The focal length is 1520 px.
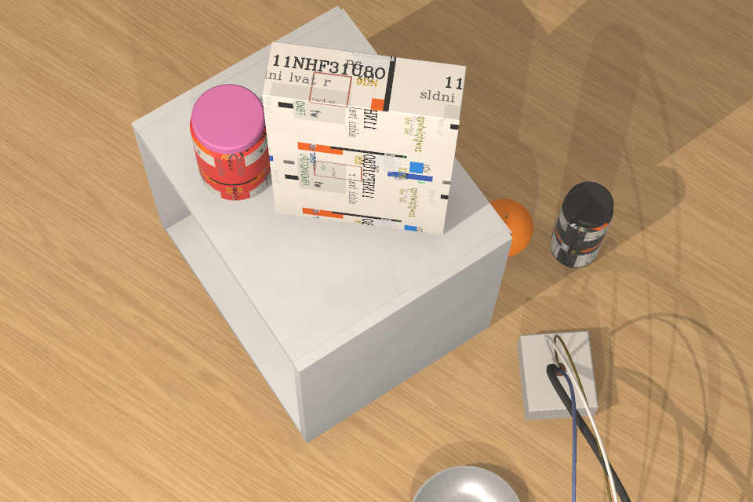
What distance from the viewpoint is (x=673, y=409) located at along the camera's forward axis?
196.0 centimetres

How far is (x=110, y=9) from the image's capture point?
2.165 m

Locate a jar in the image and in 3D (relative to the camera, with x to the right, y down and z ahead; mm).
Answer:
[230,142], at (-153, -114, 1603)

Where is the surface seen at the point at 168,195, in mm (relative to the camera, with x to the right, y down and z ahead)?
(-266, -71, 1945)

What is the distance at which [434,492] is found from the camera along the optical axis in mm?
1900

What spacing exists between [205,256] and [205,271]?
21 mm

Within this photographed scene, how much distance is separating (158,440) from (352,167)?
1.792ft

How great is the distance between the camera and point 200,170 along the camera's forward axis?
169.4cm

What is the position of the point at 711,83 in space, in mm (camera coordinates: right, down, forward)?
(470, -235, 2136)

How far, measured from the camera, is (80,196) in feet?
6.749

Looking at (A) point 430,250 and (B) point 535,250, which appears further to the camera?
(B) point 535,250

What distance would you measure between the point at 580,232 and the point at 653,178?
0.725ft

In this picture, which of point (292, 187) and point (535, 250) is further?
point (535, 250)

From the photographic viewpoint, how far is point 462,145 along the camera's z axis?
6.871ft

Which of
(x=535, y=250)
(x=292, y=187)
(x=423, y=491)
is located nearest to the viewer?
(x=292, y=187)

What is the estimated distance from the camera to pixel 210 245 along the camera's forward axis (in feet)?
6.628

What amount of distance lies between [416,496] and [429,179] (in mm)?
484

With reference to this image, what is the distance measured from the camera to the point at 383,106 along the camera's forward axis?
4.759 feet
